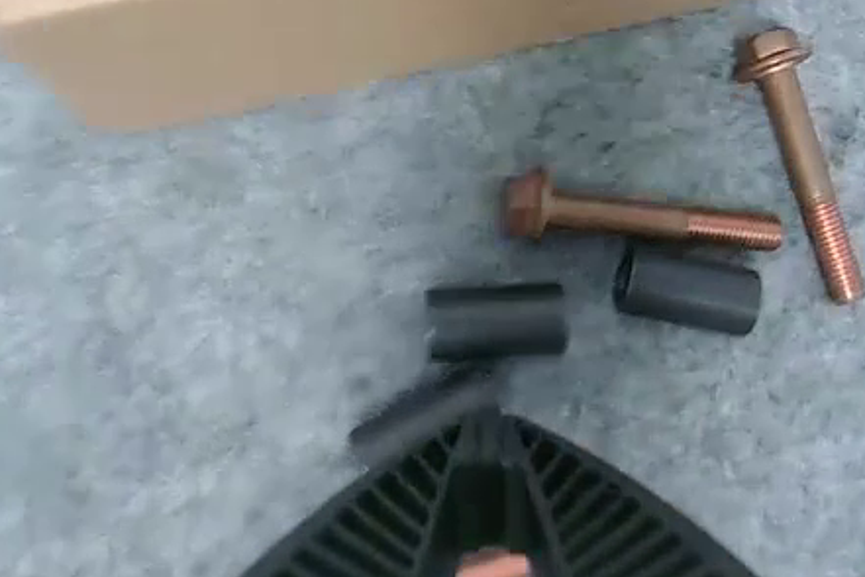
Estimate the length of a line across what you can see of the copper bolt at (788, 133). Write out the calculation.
True span ≈ 6.6 cm
Edges: (764, 31), (822, 274)
Apparent span = sqrt((822 - 764)^2 + (274 - 31)^2) = 250 px
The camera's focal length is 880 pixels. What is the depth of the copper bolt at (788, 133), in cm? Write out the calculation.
Depth = focal length * true span / apparent span = 880 * 6.6 / 250 = 23.2 cm
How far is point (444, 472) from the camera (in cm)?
11.4
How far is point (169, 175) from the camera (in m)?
0.221
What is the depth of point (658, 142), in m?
0.240
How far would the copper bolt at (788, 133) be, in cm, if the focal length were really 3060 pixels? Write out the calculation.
Depth = focal length * true span / apparent span = 3060 * 6.6 / 250 = 80.8 cm
